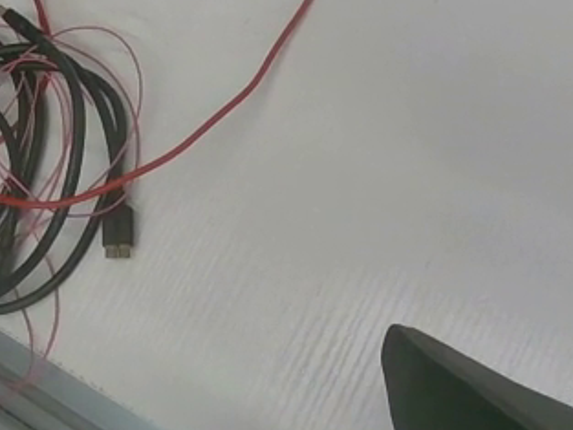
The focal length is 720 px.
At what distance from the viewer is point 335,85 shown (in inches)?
13.49

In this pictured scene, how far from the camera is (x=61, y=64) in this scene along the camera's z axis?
1.087 feet

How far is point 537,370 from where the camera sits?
0.974 feet

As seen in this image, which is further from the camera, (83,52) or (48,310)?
(83,52)

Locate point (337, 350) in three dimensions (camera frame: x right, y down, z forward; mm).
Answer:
(21, 59, 311)

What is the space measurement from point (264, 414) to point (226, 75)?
16.3 cm

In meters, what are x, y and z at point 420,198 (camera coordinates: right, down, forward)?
(0.057, -0.007, 0.323)

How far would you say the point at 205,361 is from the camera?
31.9cm

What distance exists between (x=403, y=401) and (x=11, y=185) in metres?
0.272

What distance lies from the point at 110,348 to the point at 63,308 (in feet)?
0.108

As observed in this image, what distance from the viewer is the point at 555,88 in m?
0.325

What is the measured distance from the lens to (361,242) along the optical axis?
1.055ft

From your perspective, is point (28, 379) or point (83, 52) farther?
point (83, 52)

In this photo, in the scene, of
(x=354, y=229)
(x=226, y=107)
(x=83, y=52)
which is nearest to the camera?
(x=354, y=229)

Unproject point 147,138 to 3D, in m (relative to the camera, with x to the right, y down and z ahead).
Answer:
(-0.069, -0.038, 0.353)

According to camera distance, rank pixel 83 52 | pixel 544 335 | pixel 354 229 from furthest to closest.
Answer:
pixel 83 52 → pixel 354 229 → pixel 544 335

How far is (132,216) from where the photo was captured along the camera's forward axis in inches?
13.24

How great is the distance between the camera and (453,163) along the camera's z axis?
12.75 inches

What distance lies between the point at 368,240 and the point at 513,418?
225 millimetres

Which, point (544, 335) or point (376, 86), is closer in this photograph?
point (544, 335)

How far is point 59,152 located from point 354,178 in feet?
0.493

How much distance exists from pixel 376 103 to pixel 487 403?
24.7 centimetres

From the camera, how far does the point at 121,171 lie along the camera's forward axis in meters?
0.346
